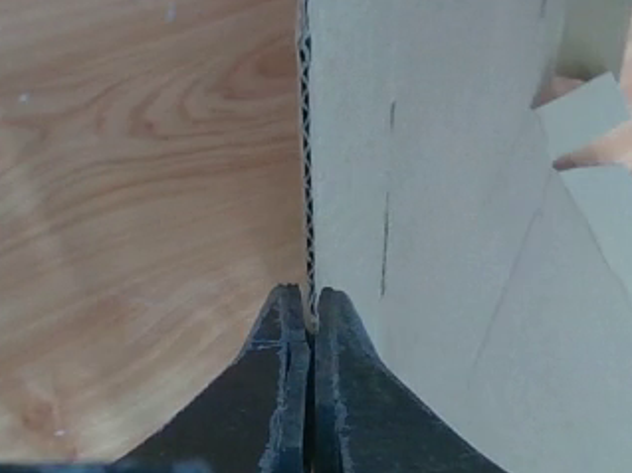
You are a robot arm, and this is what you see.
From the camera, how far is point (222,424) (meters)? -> about 0.088 m
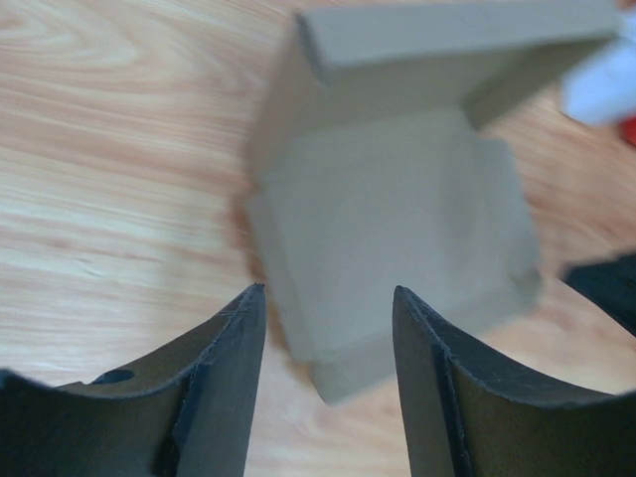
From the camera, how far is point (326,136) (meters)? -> about 0.317 m
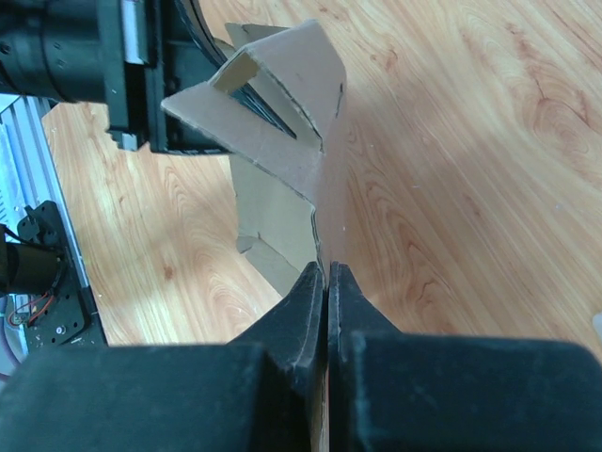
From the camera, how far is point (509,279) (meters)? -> about 0.343 m
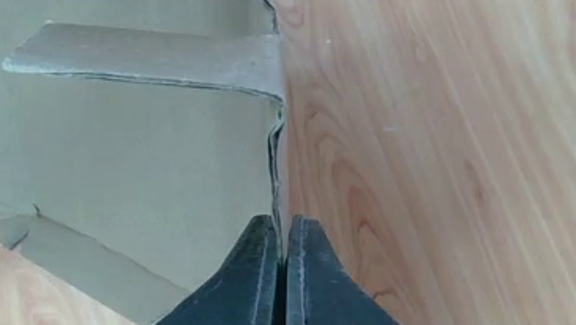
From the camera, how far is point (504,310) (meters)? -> about 0.377 m
